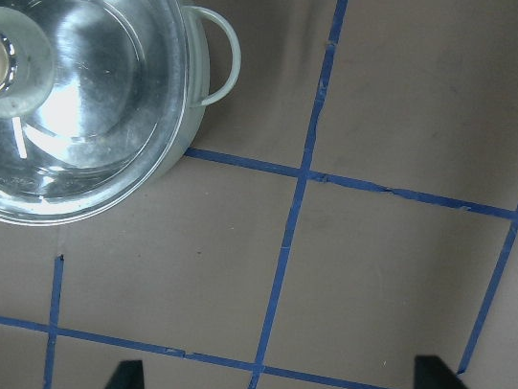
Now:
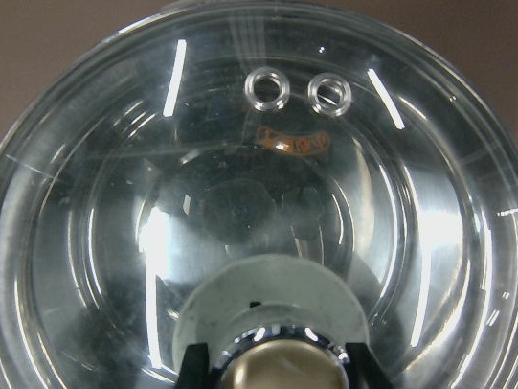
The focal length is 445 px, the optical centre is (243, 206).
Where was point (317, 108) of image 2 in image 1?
out of view
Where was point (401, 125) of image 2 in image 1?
out of view
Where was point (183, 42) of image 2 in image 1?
out of view
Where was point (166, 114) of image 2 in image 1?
out of view
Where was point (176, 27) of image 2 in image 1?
out of view
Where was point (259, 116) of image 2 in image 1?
out of view
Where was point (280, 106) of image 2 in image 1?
out of view
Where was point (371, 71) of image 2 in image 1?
out of view
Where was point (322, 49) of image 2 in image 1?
out of view
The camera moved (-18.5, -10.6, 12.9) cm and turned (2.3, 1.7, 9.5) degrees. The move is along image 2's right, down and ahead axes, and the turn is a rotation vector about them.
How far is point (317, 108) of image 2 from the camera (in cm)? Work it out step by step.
Same point in image 1: out of view, so can't triangulate
Depth: about 22.1 cm
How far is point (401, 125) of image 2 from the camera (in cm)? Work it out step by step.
Same point in image 1: out of view, so can't triangulate
Depth: about 20.0 cm
